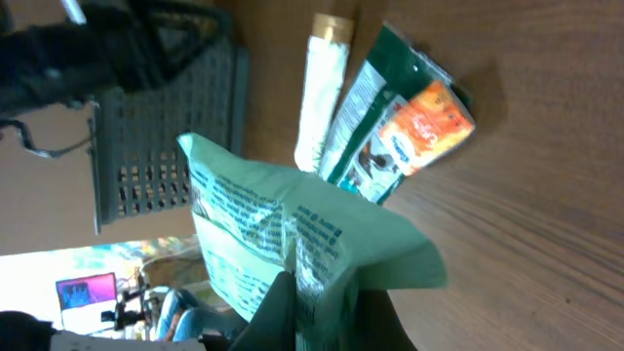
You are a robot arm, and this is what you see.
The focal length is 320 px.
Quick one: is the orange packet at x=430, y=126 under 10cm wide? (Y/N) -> Y
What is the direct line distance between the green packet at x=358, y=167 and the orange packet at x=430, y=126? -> 11.2cm
